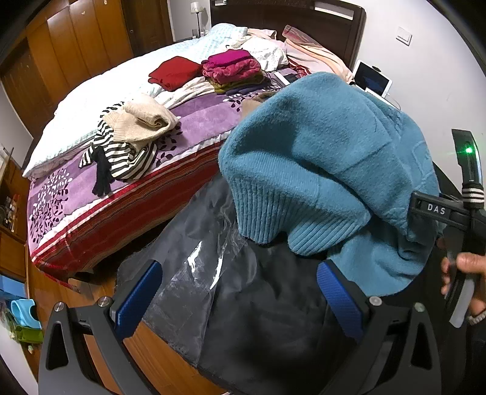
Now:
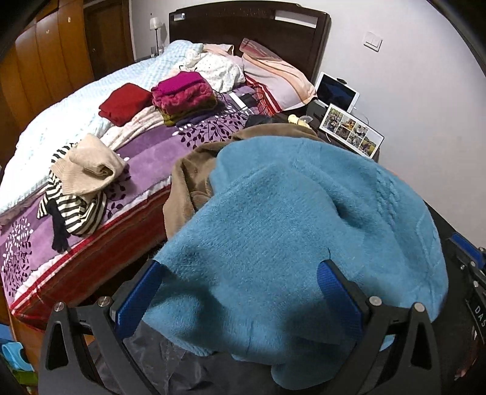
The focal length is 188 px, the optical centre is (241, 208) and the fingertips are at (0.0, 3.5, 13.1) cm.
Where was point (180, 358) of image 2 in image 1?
[236, 252]
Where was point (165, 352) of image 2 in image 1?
[221, 246]
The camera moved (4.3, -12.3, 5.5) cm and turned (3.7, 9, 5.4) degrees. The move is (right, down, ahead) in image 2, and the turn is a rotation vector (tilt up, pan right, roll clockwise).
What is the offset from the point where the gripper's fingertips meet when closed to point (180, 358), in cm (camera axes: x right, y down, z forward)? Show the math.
Same point in image 1: (236, 252)
Lens distortion: too large to triangulate
Depth by eye ≈ 17.9 cm
Right of the camera ≈ -8.0 cm
Down from the camera ≈ 19.8 cm
Offset = (right, down, depth) - fingertips = (-8.0, 19.8, 17.9) - (0.0, 3.5, 13.1) = (-8.0, 16.3, 4.8) cm
Is that point where the fingertips would close? no
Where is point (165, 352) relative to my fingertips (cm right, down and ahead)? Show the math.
Same point in image 1: (221, 246)
Lens distortion: too large to triangulate
Depth by eye ≈ 18.0 cm
Right of the camera ≈ -10.1 cm
Down from the camera ≈ 19.2 cm
Offset = (right, down, depth) - fingertips = (-10.1, 19.2, 18.0) - (0.0, 3.5, 13.1) = (-10.1, 15.7, 4.9) cm
Is that point where the fingertips would close? no
